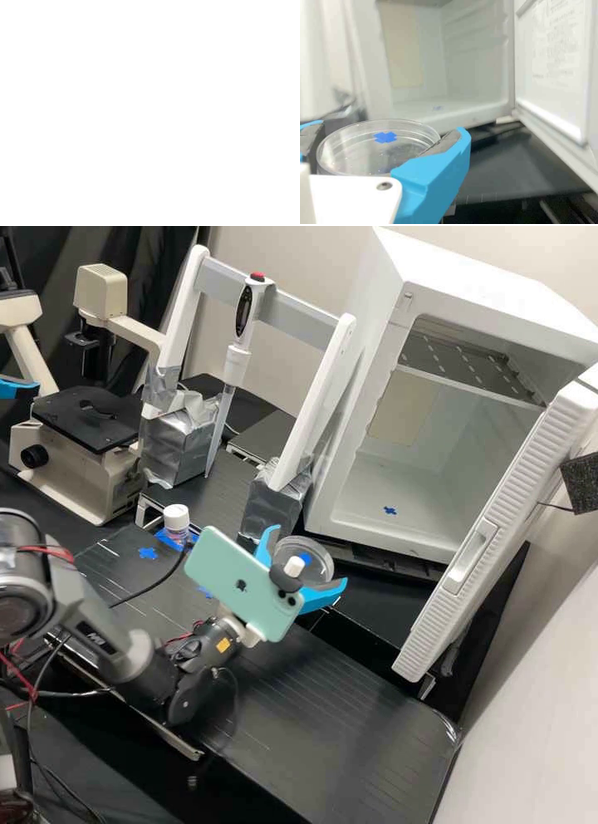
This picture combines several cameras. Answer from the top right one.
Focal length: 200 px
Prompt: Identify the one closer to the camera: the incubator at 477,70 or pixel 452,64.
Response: The incubator at 477,70.

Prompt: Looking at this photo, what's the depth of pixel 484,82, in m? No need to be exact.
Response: 0.55 m.

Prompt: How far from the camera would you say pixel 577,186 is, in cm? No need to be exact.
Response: 25 cm.

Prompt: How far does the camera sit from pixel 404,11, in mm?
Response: 625 mm.

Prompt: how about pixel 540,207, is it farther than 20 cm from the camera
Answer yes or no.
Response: Yes.

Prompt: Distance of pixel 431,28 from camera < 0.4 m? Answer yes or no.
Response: No.

